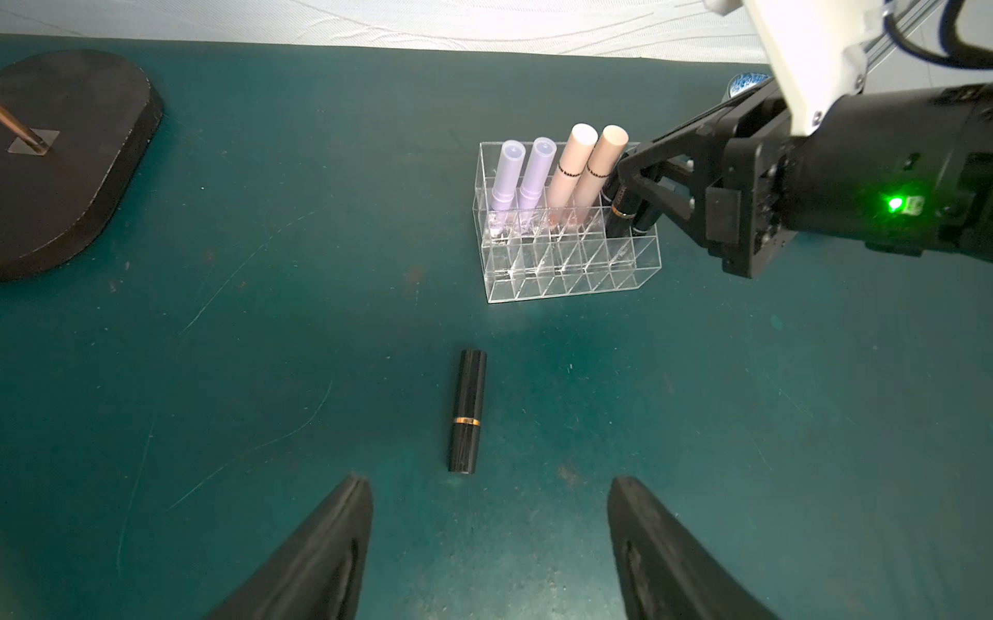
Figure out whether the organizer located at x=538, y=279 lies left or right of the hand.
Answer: Right, no doubt.
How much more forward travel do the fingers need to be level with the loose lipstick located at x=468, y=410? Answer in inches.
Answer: Approximately 4.7 in.
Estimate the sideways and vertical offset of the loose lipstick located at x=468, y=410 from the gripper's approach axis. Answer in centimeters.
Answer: Move 1.5 cm to the left and 8.3 cm down.
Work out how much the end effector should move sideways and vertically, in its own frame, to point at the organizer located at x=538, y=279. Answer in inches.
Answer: Aligning the claw with the organizer located at x=538, y=279 in the gripper frame takes 1.6 in to the right and 1.2 in down.
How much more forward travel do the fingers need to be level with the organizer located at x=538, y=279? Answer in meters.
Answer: It's 0.211 m.
